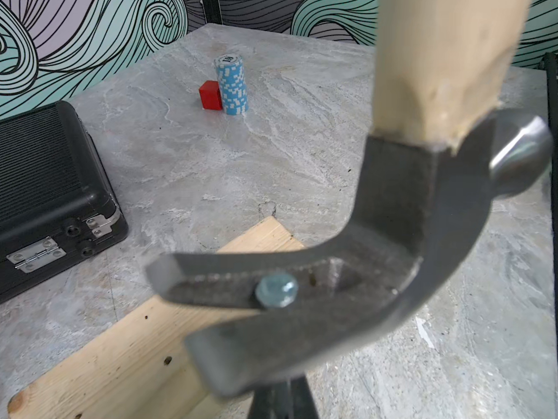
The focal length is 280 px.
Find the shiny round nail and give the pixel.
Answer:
(275,290)

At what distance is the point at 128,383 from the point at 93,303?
0.364 ft

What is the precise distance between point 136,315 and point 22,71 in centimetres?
54.3

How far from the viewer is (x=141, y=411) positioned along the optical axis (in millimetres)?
159

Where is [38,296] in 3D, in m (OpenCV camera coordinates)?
(-0.220, 0.075, 0.260)

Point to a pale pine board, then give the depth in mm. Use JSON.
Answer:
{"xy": [110, 366], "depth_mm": 176}

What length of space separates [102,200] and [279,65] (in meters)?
0.421

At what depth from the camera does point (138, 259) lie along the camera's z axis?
278 mm

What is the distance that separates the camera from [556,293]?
0.750 ft

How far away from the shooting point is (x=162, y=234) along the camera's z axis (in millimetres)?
298

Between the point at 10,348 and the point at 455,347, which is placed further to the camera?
the point at 10,348

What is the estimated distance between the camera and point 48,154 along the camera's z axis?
0.979 feet

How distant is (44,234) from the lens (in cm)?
24.1

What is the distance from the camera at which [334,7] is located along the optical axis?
0.632 m

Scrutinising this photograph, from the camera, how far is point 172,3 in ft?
2.253

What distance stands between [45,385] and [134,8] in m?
0.695

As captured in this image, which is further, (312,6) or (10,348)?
(312,6)

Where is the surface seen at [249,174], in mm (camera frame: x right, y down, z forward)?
(-36, -40, 351)

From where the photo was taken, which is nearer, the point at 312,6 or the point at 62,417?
the point at 62,417
